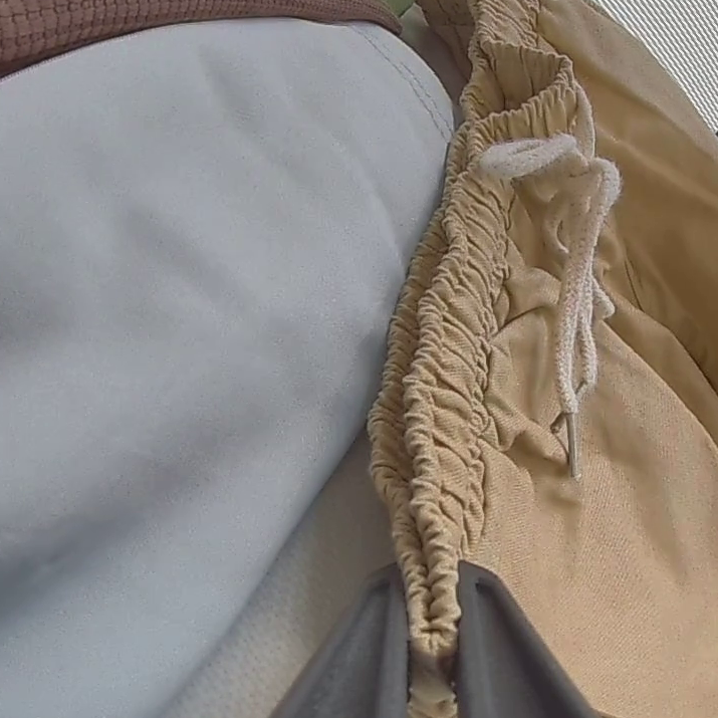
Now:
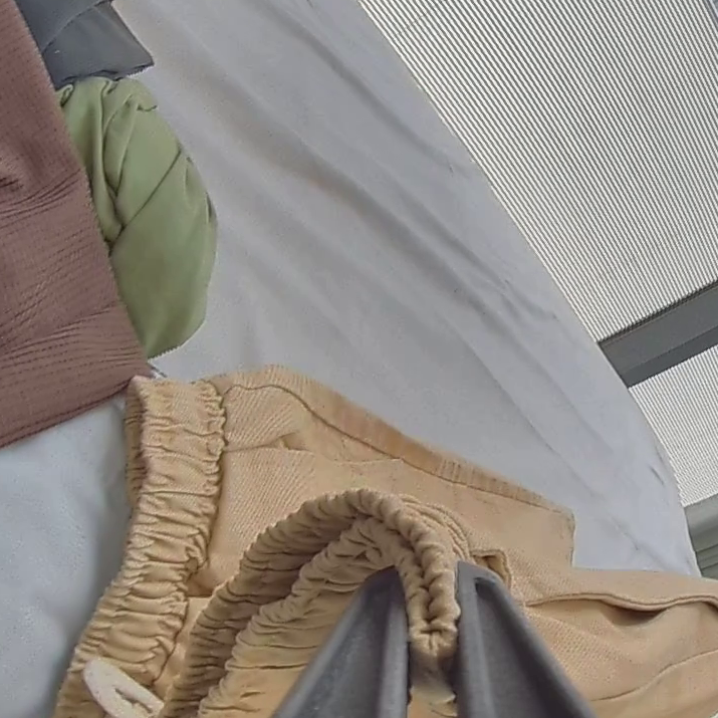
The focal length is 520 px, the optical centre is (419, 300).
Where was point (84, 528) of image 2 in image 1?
[398, 115]
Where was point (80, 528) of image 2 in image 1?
[394, 115]
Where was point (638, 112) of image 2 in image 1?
out of view
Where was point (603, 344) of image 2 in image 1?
hidden
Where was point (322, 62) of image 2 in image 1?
out of view
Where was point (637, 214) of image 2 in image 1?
[712, 15]
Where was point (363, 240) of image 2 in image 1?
out of view
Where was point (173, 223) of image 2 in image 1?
out of view
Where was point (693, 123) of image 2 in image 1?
out of view
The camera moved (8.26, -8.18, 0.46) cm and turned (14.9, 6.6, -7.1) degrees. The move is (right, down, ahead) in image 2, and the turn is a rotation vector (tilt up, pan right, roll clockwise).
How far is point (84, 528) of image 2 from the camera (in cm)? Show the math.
In image 1: (398, 115)
Lens distortion: too large to triangulate
Depth ~ 13.1 cm
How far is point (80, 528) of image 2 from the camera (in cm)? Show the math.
In image 1: (394, 115)
Lens distortion: too large to triangulate
Depth ~ 13.0 cm
